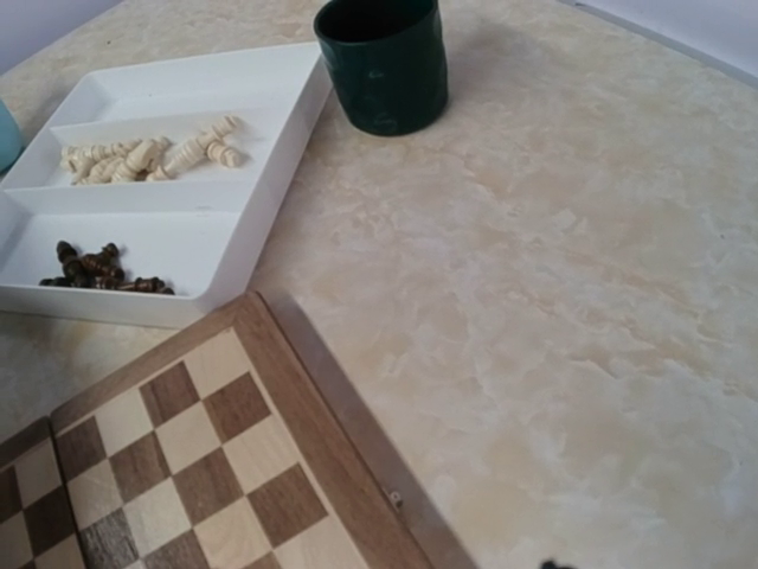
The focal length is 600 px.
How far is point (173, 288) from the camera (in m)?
0.394
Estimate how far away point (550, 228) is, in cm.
36.1
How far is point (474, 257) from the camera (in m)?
0.359
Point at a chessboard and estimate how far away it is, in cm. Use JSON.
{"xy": [209, 456], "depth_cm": 28.8}
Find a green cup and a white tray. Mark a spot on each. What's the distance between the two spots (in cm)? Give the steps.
Green cup: at (383, 48), depth ≈ 37.6 cm
White tray: at (193, 231), depth ≈ 42.4 cm
Gap in the image plane ≈ 17.8 cm
Depth gap = 42.4 − 37.6 = 4.8 cm
Total distance = √(gap in the image plane² + depth gap²) = √(17.8² + 4.8²) = 18.4 cm
